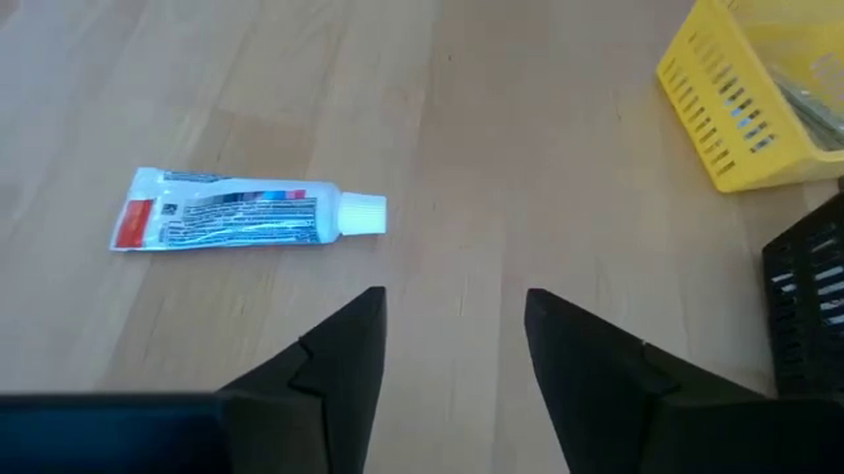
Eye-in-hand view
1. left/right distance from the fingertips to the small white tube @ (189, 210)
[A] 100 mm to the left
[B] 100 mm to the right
A
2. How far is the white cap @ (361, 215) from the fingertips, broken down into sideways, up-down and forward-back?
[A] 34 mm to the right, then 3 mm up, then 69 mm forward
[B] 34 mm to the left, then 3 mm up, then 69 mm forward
B
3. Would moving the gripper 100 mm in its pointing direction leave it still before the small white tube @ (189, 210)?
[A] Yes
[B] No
B
